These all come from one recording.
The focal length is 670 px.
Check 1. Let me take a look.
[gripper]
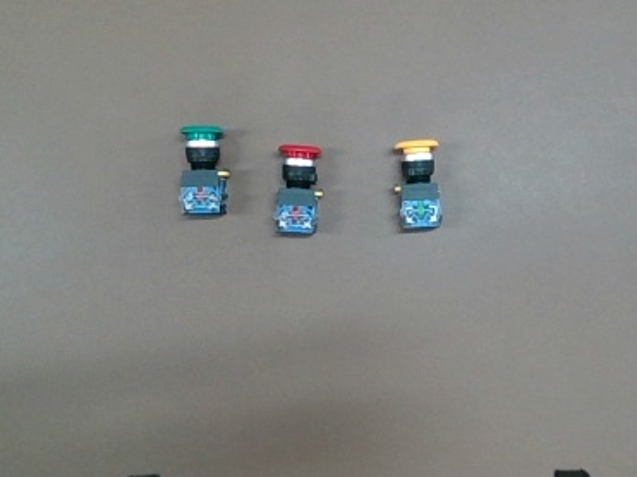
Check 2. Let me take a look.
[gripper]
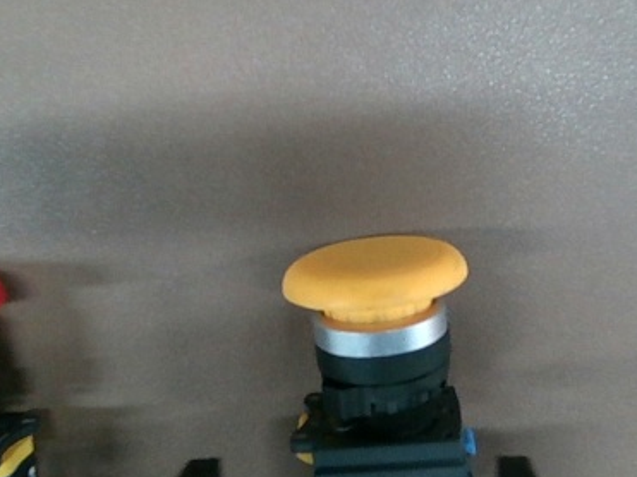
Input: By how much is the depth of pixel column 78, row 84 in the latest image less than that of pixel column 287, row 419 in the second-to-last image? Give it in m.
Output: 0.456m
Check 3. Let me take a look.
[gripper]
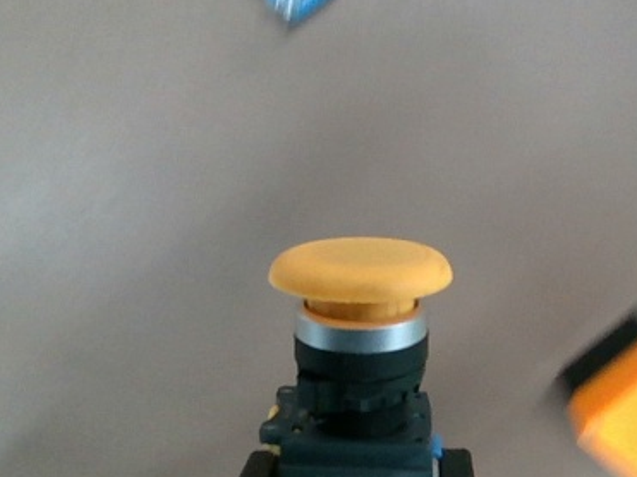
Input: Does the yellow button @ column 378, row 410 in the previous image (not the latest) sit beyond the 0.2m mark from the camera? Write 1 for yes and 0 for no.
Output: 0
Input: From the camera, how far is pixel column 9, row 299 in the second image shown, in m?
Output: 0.174m
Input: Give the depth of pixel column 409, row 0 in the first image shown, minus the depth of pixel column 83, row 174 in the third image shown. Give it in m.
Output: 0.181m
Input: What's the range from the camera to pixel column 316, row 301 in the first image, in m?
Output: 0.614m
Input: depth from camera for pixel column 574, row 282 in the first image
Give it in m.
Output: 0.583m
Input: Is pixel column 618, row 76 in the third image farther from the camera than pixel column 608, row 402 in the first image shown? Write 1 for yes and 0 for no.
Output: 0
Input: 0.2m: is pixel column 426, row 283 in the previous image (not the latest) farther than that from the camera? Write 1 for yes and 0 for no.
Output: 0
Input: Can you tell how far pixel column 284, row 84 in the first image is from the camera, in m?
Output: 0.615m
